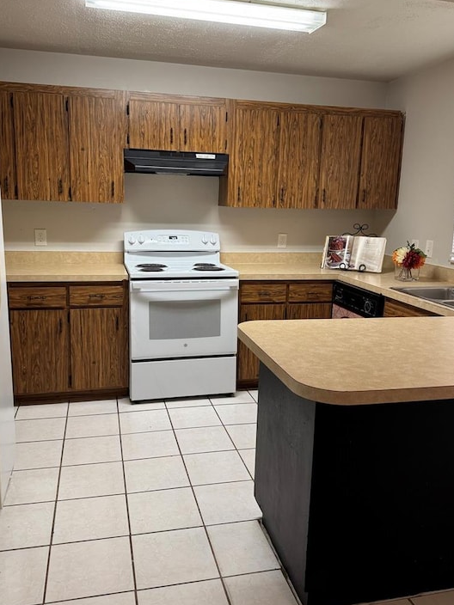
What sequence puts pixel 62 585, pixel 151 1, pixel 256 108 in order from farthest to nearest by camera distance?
pixel 256 108 > pixel 151 1 > pixel 62 585

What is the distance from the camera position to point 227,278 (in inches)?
140

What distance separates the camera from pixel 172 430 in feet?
10.3

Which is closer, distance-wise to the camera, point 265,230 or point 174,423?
point 174,423

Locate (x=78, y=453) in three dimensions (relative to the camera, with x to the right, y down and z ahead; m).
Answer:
(-0.84, 0.85, 2.84)

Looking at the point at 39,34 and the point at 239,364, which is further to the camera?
the point at 239,364

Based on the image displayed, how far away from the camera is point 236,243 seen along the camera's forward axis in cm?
420

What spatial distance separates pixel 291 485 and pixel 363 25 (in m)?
2.49

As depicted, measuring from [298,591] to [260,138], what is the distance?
2985 millimetres

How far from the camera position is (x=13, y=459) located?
255 cm

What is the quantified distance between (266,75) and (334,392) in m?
3.25

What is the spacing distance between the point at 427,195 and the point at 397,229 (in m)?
0.45

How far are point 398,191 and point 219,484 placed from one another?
2809mm

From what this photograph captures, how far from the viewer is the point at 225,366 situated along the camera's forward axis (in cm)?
366

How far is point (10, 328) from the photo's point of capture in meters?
3.29

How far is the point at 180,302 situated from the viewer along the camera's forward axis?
348 cm

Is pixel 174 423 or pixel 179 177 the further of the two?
pixel 179 177

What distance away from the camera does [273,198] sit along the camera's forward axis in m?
3.88

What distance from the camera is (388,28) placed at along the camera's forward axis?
9.43ft

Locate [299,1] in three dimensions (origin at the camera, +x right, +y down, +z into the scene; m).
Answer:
(0.36, -1.51, 2.48)

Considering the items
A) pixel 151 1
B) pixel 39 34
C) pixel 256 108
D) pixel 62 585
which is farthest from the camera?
pixel 256 108

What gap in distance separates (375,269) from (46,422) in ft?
8.56

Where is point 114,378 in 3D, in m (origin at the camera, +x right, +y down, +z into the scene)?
(-0.79, 0.54, 3.53)
